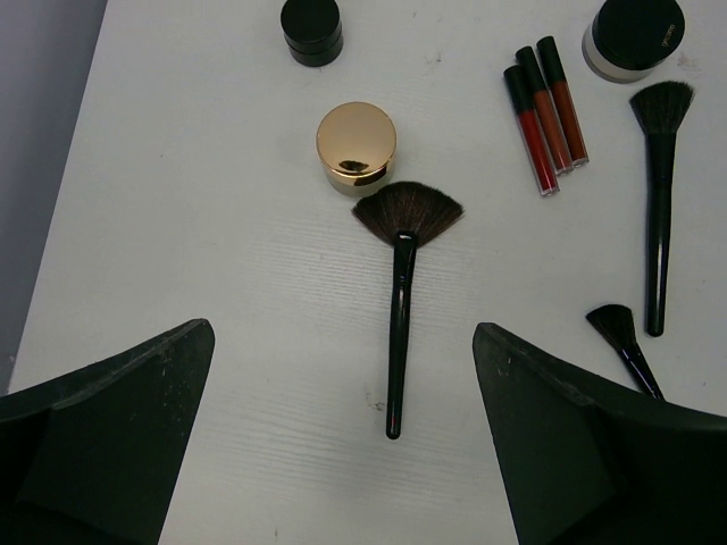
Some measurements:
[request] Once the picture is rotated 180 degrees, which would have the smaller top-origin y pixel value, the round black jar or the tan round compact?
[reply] the tan round compact
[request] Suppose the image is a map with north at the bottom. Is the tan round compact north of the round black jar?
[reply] yes
